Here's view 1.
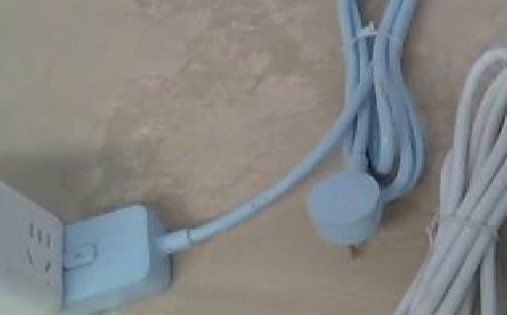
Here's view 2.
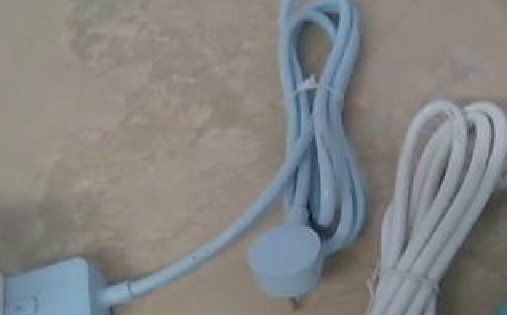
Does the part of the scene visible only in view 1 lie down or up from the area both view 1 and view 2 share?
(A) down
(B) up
(A) down
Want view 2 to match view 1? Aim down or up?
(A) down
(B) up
(A) down
